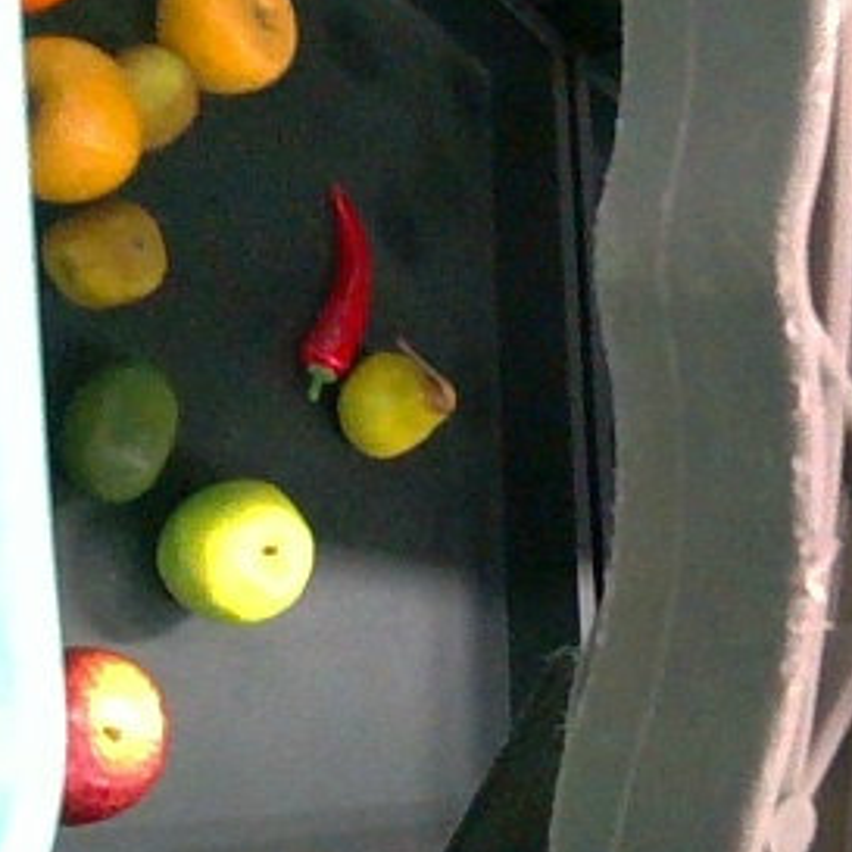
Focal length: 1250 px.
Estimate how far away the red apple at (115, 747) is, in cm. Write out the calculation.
Actual size ≈ 7.4 cm
Edges: (114, 817), (118, 655)
Size in the image = √((118 - 114)² + (817 - 655)²) = 162 px
Depth = focal length × actual size / size in the image = 1250 × 7.4 / 162 = 57.1 cm
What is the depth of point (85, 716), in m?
0.55
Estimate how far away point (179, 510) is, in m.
0.67
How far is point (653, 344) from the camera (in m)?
0.06
